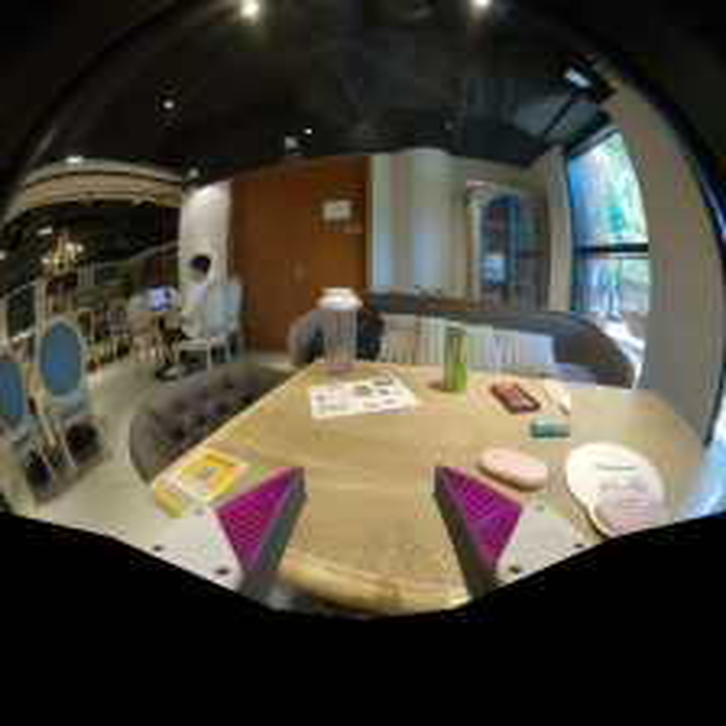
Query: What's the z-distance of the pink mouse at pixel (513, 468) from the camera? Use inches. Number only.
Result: 13
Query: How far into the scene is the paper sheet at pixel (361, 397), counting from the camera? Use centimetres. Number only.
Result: 60
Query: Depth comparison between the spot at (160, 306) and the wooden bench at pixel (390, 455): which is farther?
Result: spot at (160, 306)
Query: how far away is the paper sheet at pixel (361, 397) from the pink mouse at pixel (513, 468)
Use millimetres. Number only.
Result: 353
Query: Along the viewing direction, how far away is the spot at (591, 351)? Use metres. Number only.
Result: 1.21
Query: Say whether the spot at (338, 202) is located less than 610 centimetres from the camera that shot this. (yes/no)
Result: Yes.
